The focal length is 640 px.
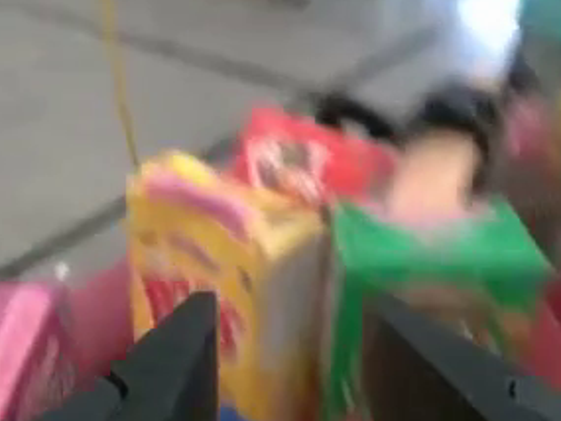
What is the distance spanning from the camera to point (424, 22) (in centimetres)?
364.5

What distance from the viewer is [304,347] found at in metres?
0.263

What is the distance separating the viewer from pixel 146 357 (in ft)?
0.257

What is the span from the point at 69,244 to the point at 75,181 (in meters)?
0.356

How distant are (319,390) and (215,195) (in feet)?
0.322

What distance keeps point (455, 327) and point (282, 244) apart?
0.243 feet

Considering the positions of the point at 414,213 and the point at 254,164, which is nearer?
the point at 414,213

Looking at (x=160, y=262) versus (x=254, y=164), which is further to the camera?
(x=254, y=164)

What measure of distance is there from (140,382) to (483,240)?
0.189 metres

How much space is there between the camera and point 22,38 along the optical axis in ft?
10.677

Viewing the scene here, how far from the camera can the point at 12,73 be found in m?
2.860

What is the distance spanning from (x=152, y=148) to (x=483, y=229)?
2.161 metres

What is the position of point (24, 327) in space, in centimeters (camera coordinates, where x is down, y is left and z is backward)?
(3.4, 7.5, -18.1)

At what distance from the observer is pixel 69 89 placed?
272.8cm

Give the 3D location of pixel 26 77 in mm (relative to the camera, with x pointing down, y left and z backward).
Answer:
(-608, 1166, -2819)

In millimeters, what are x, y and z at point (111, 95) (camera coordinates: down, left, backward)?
(-494, 731, -2682)

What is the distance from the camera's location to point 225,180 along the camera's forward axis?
24.9cm

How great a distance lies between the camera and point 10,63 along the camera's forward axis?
2954 millimetres

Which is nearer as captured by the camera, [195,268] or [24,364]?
[24,364]

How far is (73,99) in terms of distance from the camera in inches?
104.29

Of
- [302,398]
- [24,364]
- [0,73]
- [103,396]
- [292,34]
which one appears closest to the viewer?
[103,396]

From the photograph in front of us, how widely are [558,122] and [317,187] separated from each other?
110mm

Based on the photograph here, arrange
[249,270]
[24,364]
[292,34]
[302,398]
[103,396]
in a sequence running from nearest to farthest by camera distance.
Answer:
[103,396], [24,364], [249,270], [302,398], [292,34]
